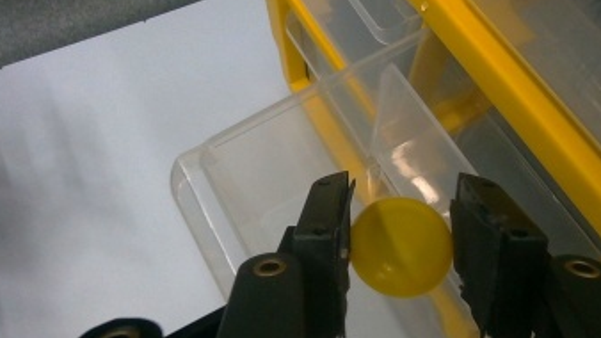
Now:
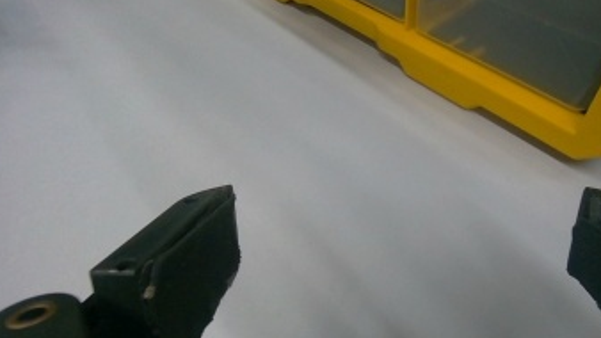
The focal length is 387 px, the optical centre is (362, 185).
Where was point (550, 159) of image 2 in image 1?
out of view
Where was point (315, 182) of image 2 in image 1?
out of view
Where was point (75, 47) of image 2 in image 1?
[149, 226]
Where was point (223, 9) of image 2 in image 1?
[295, 195]
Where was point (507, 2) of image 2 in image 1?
out of view
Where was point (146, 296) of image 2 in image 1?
on the gripper
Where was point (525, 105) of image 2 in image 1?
out of view
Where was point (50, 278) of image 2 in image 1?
out of view
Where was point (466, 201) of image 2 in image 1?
out of view
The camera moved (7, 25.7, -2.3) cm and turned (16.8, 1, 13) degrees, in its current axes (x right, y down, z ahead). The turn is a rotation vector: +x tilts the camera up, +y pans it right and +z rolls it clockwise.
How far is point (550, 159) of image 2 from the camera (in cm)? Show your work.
In image 1: out of view, so can't triangulate
Depth by eye ~ 20.7 cm
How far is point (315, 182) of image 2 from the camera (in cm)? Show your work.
In image 1: out of view, so can't triangulate
Depth by eye ~ 20.3 cm
